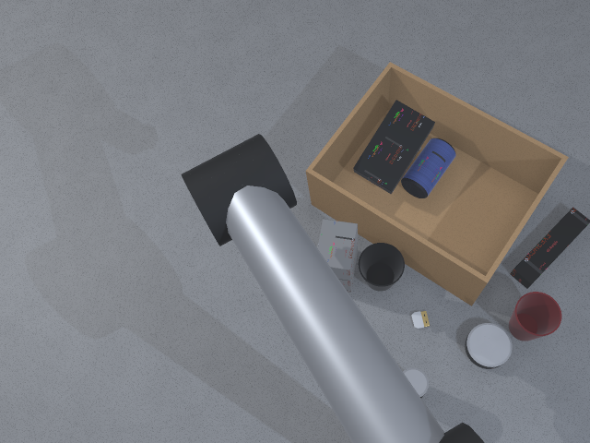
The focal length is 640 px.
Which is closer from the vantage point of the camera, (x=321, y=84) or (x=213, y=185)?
(x=213, y=185)

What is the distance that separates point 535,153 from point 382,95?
0.338m

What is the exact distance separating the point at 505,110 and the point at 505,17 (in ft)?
0.849

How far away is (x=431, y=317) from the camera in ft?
4.255

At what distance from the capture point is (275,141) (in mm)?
1478

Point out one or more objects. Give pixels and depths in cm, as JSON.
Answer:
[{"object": "plug", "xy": [420, 319], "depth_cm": 129.0}, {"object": "can", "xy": [488, 346], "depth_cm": 123.2}, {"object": "box", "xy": [339, 248], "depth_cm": 119.9}]

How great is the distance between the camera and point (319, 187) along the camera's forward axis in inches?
50.62

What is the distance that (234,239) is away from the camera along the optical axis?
0.795 meters

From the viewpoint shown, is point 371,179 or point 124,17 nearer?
point 371,179

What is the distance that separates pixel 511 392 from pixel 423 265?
0.293 meters

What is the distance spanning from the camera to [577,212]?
1.312 meters

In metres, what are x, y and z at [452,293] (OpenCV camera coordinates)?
(0.321, 0.146, 1.307)

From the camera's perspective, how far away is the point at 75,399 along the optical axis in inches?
51.30

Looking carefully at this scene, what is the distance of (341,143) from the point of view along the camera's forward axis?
132.1 centimetres

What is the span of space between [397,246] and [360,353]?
65.2 centimetres

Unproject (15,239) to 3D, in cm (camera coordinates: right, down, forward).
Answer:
(-63.2, 4.1, 144.7)

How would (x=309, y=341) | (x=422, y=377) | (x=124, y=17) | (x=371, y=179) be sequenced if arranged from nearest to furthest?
(x=309, y=341), (x=422, y=377), (x=371, y=179), (x=124, y=17)

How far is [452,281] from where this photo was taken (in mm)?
1247
